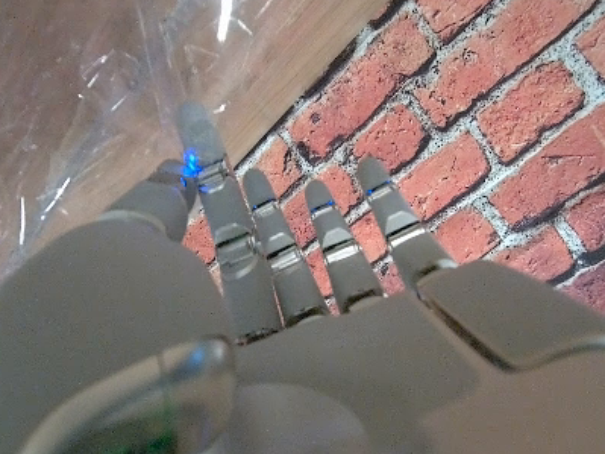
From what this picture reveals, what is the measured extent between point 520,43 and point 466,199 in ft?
0.512

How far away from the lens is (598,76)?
381 mm

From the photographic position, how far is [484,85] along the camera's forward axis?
1.300ft

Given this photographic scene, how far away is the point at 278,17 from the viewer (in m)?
0.240

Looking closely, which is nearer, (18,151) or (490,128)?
(18,151)

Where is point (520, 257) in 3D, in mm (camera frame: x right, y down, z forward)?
(254, 34, 421)

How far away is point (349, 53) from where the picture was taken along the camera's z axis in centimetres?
41.2

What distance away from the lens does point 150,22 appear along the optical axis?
0.155 meters

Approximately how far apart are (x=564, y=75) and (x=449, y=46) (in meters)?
0.119

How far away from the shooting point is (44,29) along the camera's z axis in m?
0.120

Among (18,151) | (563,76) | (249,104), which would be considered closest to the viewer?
(18,151)

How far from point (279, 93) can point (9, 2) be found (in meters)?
0.271

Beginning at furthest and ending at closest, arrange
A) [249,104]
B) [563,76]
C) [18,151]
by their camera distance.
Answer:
1. [563,76]
2. [249,104]
3. [18,151]

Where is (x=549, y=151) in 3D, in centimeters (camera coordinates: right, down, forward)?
(26.8, -7.5, 39.9)

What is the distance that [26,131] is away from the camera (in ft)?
0.483

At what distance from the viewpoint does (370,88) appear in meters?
0.415

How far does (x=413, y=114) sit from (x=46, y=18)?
0.371 meters

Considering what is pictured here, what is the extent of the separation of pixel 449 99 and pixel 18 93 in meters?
0.399

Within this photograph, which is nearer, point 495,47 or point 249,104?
point 249,104

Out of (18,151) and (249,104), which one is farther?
(249,104)

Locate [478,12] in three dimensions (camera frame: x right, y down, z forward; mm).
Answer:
(184, -208, 385)

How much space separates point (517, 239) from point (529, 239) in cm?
1.2

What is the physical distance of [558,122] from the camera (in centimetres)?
39.4
